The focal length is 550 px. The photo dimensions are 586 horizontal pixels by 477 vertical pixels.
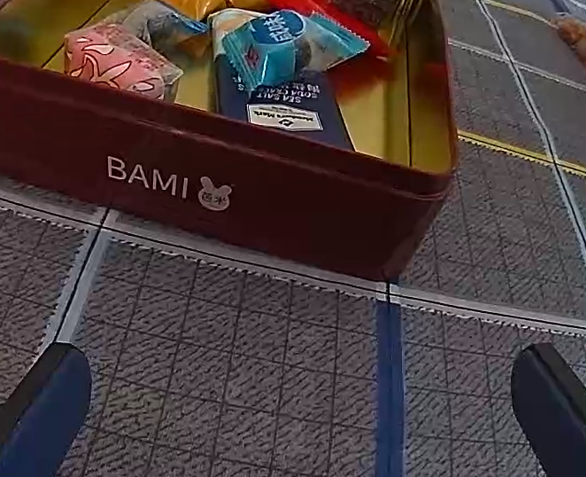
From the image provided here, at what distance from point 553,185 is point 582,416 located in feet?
0.687

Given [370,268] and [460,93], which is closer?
[370,268]

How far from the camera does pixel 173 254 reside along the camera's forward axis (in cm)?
18.3

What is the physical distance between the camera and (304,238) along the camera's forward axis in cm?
18.3

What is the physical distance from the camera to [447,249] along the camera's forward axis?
21.4cm

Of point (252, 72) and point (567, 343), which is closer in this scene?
point (567, 343)

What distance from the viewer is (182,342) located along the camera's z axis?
163 millimetres

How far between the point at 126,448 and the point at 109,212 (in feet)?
0.282

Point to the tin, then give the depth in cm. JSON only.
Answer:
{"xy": [218, 170], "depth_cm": 16.7}

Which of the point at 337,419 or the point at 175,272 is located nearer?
the point at 337,419

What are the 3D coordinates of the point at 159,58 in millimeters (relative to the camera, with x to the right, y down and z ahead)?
(-52, -69, 198)

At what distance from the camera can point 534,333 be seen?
195mm

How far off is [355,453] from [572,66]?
1.191 ft

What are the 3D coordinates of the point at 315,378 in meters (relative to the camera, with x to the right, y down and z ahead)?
(0.007, 0.043, 0.165)

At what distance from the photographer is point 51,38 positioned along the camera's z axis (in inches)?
8.87

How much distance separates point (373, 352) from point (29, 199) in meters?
0.132

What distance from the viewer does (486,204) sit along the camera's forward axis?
23.9 cm

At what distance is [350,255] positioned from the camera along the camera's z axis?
0.187m
